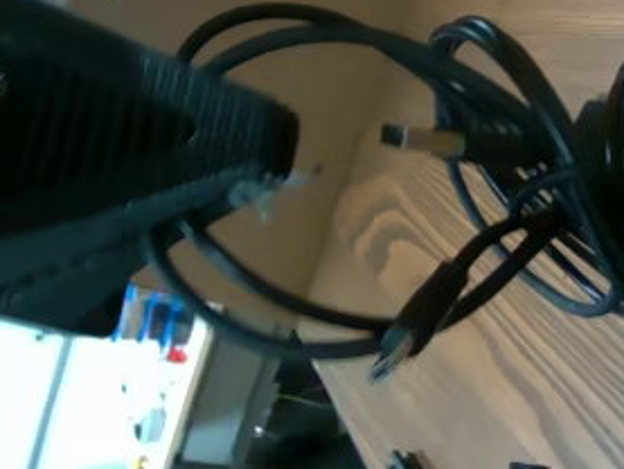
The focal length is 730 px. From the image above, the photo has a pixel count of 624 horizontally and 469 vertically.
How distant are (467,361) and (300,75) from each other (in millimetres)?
457

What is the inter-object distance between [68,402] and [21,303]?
95.93 inches

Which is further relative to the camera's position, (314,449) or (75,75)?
(314,449)

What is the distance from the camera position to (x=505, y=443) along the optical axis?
479mm

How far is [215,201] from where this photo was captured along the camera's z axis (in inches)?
5.50

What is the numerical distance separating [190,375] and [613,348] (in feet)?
5.952

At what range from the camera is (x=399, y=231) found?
0.734 m

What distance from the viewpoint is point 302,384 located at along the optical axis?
2.532m

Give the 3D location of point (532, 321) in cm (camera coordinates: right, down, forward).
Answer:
(15.1, 5.9, 48.3)

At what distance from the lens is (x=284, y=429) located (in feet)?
8.373

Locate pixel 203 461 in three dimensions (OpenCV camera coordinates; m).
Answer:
(-0.349, 0.753, 2.499)

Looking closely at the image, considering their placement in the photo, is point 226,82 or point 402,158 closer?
point 226,82

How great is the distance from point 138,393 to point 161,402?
10.3cm

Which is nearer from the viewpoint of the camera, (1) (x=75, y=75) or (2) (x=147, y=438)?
(1) (x=75, y=75)

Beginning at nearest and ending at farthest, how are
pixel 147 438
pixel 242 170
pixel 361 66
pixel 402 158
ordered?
pixel 242 170, pixel 402 158, pixel 361 66, pixel 147 438

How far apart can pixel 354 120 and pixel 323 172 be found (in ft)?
0.249

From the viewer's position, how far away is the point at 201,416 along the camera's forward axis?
242.0 cm

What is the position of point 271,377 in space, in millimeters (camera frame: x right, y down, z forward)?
(-125, 474, 2464)

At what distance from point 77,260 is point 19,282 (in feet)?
0.046

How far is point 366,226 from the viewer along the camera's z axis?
821mm

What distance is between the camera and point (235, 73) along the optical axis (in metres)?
0.862

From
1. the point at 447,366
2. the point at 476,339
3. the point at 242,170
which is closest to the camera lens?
the point at 242,170

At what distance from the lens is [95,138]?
0.143 metres
